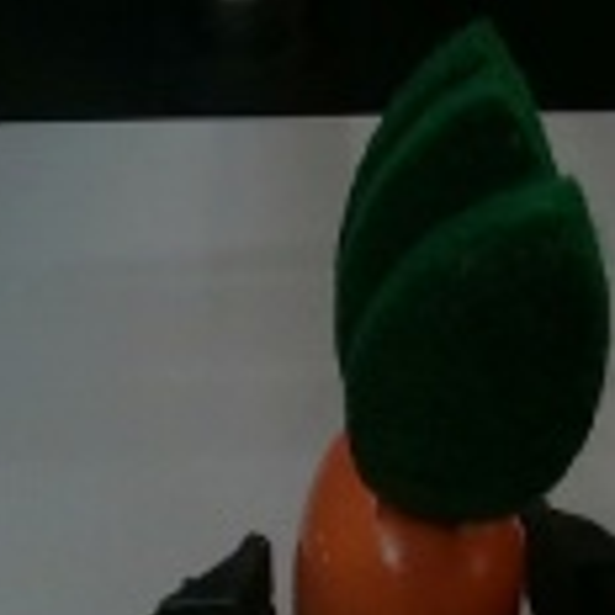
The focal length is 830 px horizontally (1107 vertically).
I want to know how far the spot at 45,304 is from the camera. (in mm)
250 mm

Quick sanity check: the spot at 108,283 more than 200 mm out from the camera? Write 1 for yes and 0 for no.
1

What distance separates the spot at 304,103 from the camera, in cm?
30.1 cm

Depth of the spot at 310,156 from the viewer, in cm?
28.4 cm

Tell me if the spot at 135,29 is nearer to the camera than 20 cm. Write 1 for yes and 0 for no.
0

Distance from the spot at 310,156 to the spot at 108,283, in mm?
74 mm

